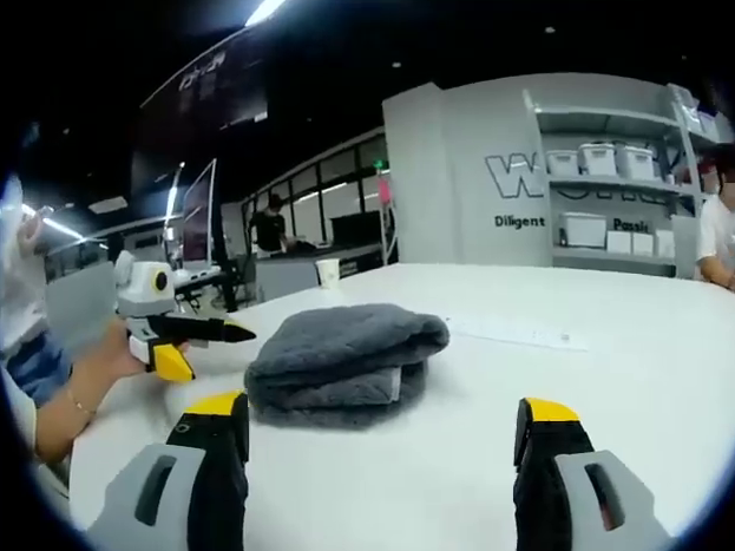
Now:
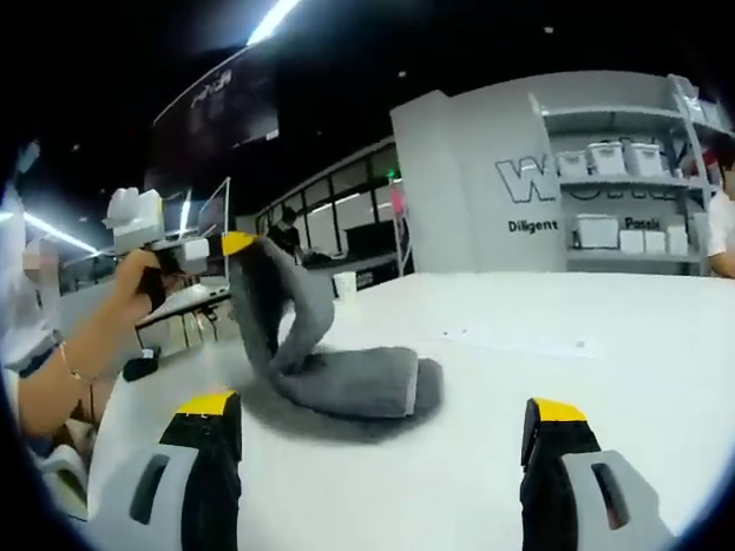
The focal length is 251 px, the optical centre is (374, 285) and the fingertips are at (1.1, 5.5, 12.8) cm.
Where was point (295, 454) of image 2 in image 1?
[283, 439]
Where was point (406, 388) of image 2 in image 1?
[391, 375]
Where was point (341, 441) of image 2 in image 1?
[329, 428]
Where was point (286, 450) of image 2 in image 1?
[272, 434]
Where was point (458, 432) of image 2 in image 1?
[446, 420]
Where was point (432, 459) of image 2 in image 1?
[420, 447]
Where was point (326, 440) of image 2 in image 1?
[313, 426]
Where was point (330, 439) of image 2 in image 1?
[318, 425]
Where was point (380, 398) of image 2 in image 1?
[365, 384]
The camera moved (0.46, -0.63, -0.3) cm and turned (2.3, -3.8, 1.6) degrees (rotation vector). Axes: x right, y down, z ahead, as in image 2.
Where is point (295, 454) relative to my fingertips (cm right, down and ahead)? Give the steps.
Same point in image 1: (283, 439)
Lens distortion: too large to triangulate
Depth by eye ≈ 18.3 cm
Right of the camera ≈ -7.3 cm
Down from the camera ≈ 15.5 cm
From the fingertips = (right, down, depth) - fingertips = (-7.3, 15.5, 18.3) - (1.1, 5.5, 12.8) = (-8.4, 10.0, 5.5) cm
Between the fingers? no
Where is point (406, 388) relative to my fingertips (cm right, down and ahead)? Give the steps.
Same point in image 1: (391, 375)
Lens distortion: small
Corrected for the turn = (391, 375) rotated by (-2.3, 3.8, -1.6) degrees = (411, 386)
Shift in x = 411 - 406 = 5 px, too small to triangulate
Depth by eye ≈ 21.2 cm
Right of the camera ≈ 2.8 cm
Down from the camera ≈ 9.3 cm
From the fingertips = (right, down, depth) - fingertips = (2.8, 9.3, 21.2) - (1.1, 5.5, 12.8) = (1.7, 3.8, 8.4) cm
Between the fingers? no
